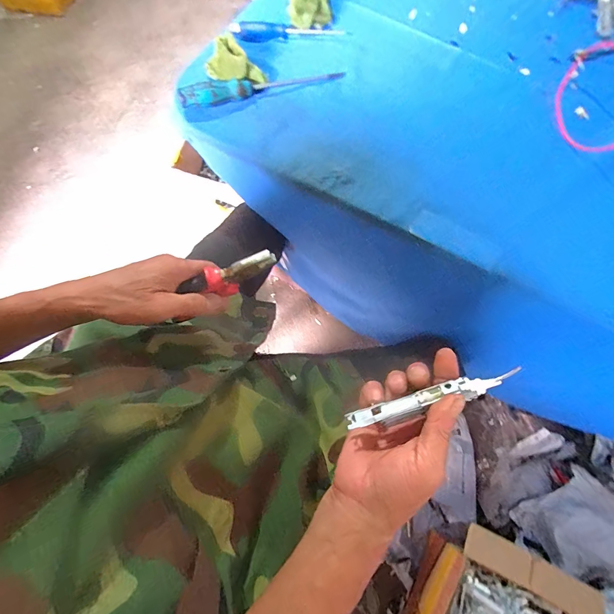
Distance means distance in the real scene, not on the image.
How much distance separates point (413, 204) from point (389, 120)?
15.4cm

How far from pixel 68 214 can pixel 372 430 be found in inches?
55.17

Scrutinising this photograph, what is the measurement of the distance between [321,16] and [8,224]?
4.312ft

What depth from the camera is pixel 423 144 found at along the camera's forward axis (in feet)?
1.622

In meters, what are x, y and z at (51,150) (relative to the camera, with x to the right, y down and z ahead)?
(-0.958, -0.586, 1.266)

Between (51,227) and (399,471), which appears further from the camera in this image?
(51,227)

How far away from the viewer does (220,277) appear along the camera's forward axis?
0.357m

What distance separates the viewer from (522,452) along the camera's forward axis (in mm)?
834

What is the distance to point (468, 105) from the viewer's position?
52.0 centimetres

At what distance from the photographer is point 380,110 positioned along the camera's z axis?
515mm

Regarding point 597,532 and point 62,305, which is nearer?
point 62,305

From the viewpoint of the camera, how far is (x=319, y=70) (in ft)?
1.733

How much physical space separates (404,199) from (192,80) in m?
0.354

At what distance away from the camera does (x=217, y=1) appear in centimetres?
161.5

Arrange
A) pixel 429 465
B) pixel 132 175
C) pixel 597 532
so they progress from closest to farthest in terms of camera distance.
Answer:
pixel 429 465 < pixel 597 532 < pixel 132 175

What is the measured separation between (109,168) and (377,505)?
54.88 inches

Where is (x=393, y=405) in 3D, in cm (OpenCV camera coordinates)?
(7.5, 8.6, 29.6)

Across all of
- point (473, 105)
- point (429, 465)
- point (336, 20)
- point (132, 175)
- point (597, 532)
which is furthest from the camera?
point (132, 175)

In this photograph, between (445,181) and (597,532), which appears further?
(597,532)

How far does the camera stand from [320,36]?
0.554 metres

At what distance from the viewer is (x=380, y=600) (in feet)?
2.669

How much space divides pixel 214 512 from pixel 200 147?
49.3 centimetres

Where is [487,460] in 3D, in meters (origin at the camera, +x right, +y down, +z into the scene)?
(0.483, 0.411, 0.905)
